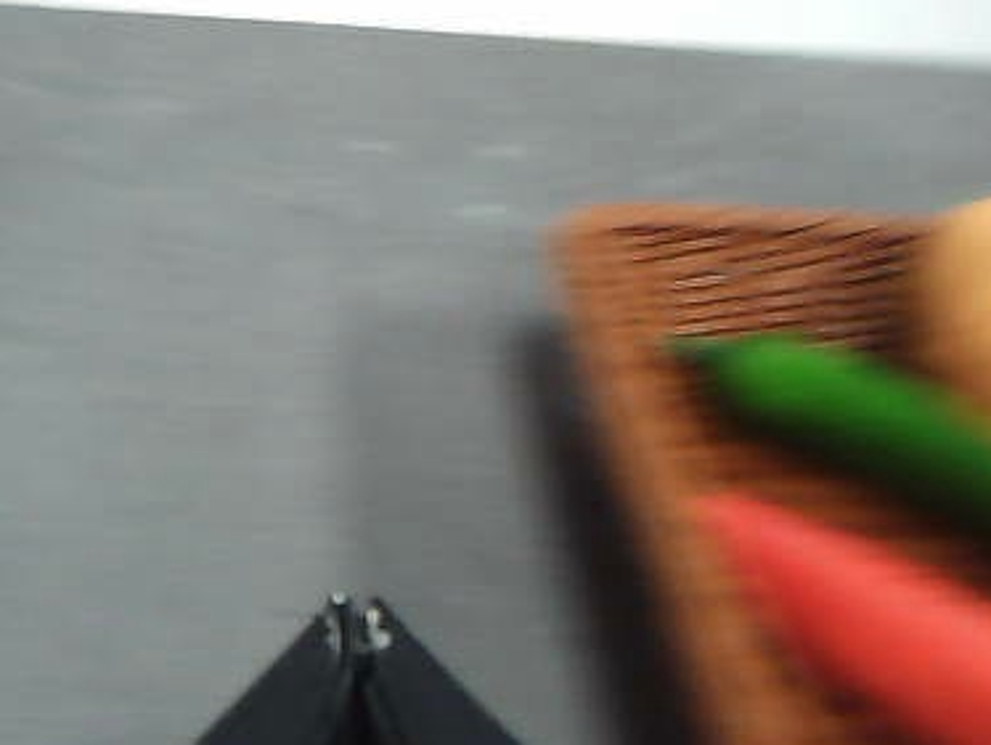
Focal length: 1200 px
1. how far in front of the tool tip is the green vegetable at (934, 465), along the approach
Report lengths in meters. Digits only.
0.194
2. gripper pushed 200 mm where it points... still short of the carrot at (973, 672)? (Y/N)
N.
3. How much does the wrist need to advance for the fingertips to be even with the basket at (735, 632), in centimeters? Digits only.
8.4
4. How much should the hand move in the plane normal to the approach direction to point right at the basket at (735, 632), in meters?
0.072 to the right / 0.050 down
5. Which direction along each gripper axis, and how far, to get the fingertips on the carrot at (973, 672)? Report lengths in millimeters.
133 to the right / 76 down / 109 forward
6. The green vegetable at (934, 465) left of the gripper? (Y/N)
N.
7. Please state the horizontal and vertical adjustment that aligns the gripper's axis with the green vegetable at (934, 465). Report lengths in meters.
0.161 to the right / 0.064 down
